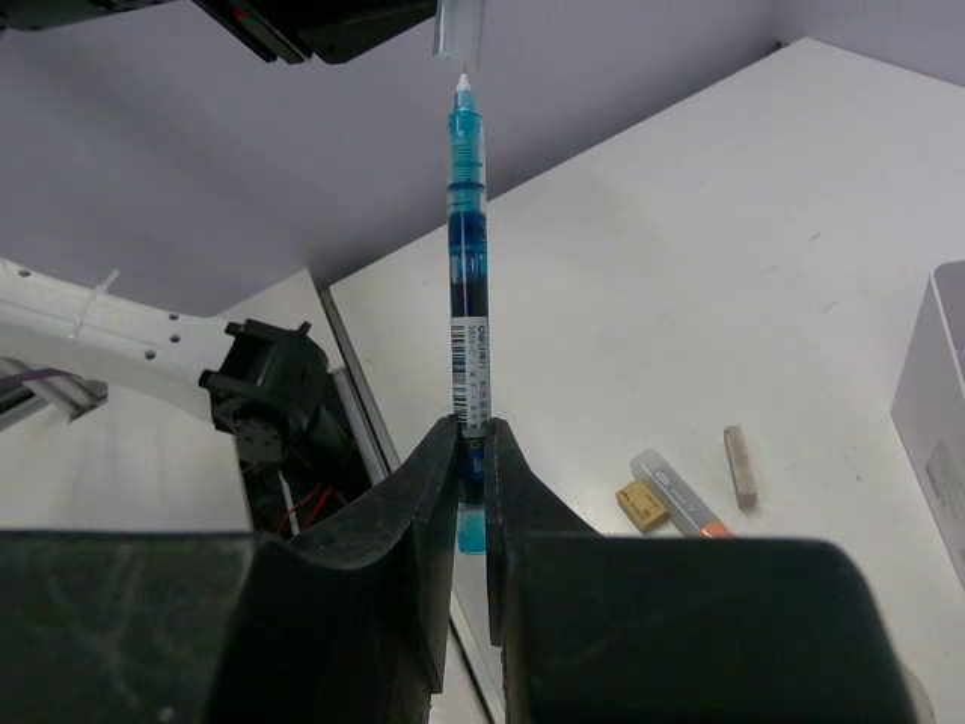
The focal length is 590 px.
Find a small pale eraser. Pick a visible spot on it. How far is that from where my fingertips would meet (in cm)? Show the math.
Where the fingertips would meet: at (472, 434), depth ~ 14.9 cm
Small pale eraser: at (638, 501), depth ~ 42.1 cm
Forward = object depth - fingertip depth = 42.1 - 14.9 = 27.2 cm
Right of the fingertips ~ 10.8 cm
Down from the fingertips ~ 8.3 cm
Total distance = sqrt(forward**2 + right**2 + down**2) = sqrt(27.2**2 + 10.8**2 + 8.3**2) = 30.4 cm
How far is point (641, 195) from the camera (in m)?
0.655
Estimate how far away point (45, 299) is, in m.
0.395
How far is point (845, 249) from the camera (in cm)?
52.5
